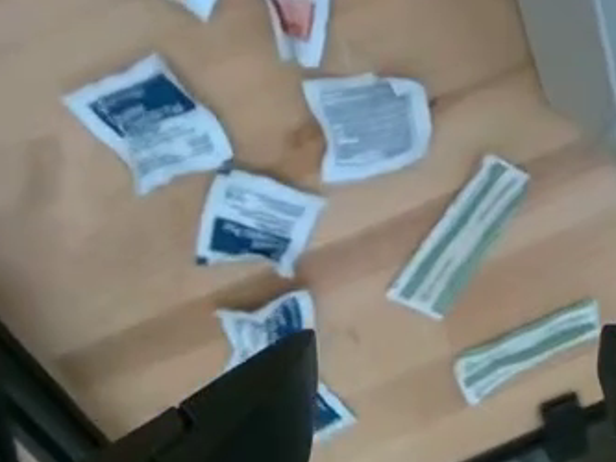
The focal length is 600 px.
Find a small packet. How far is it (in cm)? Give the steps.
Location: (259, 217)
Opposite edges: (205, 211), (306, 245)
Span in pixels = sqrt((306 - 205)^2 + (245 - 211)^2) = 107 px
Real span ≈ 4.7 cm
Distance = focal length * real span / span in pixels = 600 * 4.7 / 107 = 26.4 cm
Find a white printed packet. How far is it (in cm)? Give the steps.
Location: (137, 109)
Opposite edges: (113, 77), (191, 172)
Span in pixels = sqrt((191 - 113)^2 + (172 - 77)^2) = 123 px
Real span ≈ 4.5 cm
Distance = focal length * real span / span in pixels = 600 * 4.5 / 123 = 22.0 cm
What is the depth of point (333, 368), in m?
0.316
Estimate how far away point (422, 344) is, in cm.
32.3
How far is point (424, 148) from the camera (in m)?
0.264
